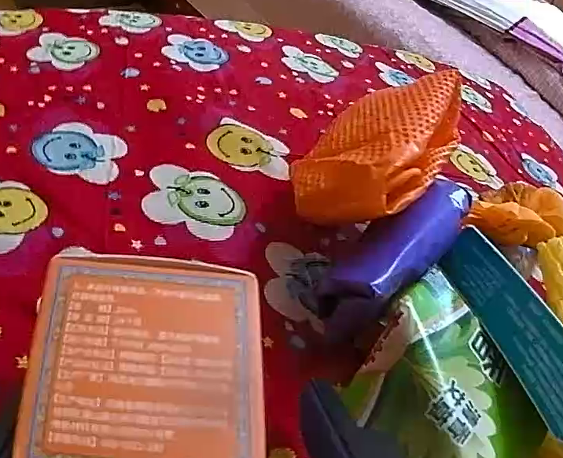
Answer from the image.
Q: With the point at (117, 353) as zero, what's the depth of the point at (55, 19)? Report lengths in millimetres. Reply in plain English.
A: Depth-wise, the point at (55, 19) exceeds the point at (117, 353) by 168 millimeters.
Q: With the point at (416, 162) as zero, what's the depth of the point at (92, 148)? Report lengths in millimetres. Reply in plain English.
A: Depth-wise, the point at (92, 148) exceeds the point at (416, 162) by 40 millimeters.
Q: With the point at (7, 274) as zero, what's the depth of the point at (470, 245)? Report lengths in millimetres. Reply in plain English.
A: Depth-wise, the point at (470, 245) exceeds the point at (7, 274) by 30 millimeters.
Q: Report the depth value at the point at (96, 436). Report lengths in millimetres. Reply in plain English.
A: Seen from the camera, the point at (96, 436) lies at a depth of 71 millimeters.
